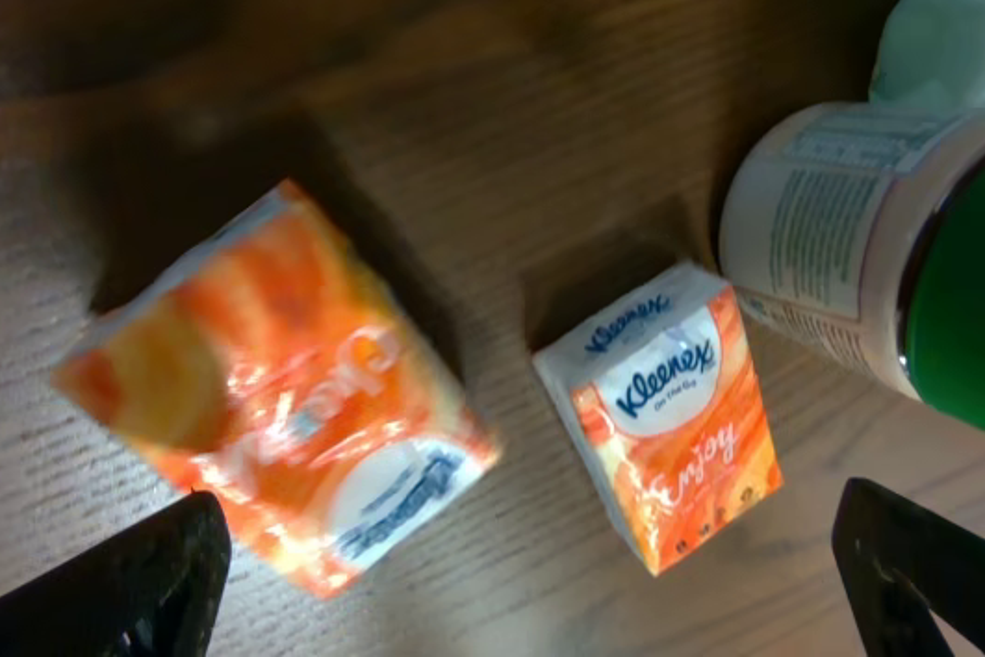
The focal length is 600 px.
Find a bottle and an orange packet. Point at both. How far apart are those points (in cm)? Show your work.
Bottle: at (919, 227), depth ≈ 11.8 cm
Orange packet: at (262, 375), depth ≈ 10.9 cm
Difference across the image ≈ 12.9 cm
Depth difference = 11.8 - 10.9 = 0.9 cm
Total distance = sqrt(difference across the image^2 + depth difference^2) = sqrt(12.9^2 + 0.9^2) = 12.9 cm
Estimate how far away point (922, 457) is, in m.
0.259
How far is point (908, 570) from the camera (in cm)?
7.8
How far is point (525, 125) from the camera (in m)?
0.142
